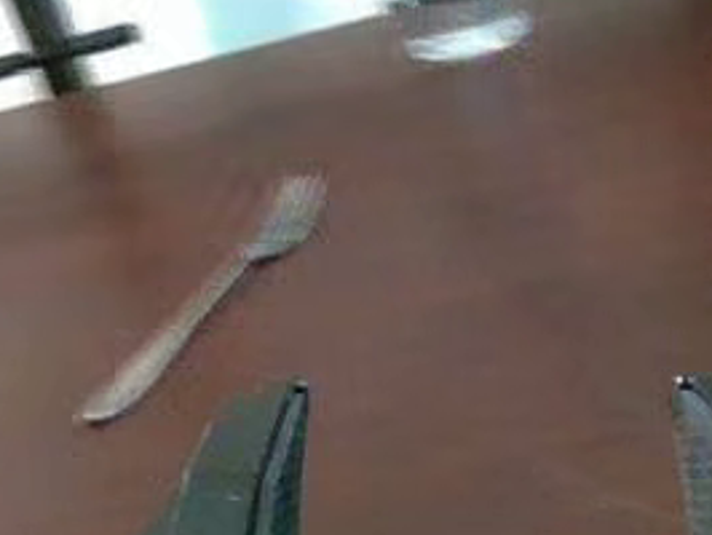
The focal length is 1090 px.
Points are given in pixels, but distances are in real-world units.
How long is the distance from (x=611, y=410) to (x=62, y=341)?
0.811ft

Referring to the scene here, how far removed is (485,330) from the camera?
38.4 cm

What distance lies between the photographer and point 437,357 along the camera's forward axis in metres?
0.38

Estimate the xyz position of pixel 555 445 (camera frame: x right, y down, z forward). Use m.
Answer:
(0.058, 0.052, 0.317)

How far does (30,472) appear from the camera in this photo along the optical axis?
385 millimetres

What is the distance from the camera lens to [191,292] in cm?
47.1

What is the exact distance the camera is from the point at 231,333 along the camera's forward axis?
0.43 metres

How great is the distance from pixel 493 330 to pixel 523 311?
0.54 inches

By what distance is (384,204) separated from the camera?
0.50 meters

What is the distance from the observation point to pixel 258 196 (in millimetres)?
547

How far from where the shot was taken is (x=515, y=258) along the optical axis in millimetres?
421

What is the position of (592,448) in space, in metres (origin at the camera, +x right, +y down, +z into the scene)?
(0.068, 0.051, 0.311)

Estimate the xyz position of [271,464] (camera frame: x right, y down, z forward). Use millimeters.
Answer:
(-7, 16, 92)

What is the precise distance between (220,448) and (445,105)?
0.50 metres

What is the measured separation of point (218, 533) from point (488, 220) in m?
0.38

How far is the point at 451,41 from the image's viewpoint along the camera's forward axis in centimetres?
62.2
